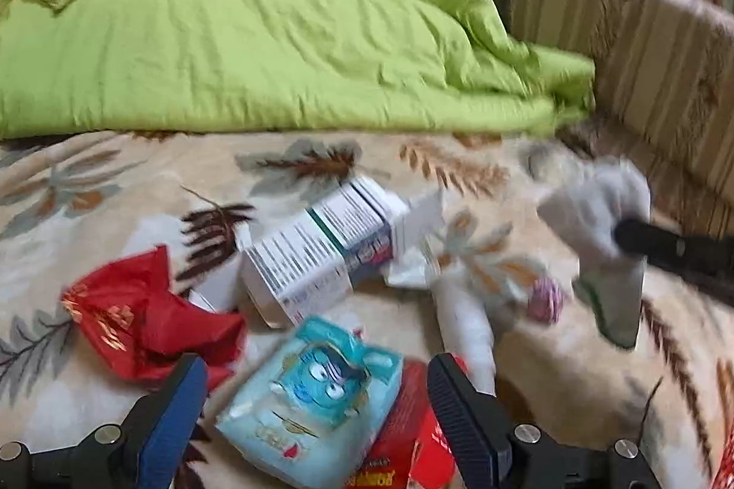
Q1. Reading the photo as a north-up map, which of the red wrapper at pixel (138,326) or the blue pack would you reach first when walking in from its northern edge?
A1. the red wrapper

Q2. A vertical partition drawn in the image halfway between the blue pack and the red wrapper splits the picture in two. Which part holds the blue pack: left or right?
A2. right

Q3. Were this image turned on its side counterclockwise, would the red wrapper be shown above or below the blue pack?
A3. below

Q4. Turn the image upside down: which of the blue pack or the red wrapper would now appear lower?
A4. the red wrapper

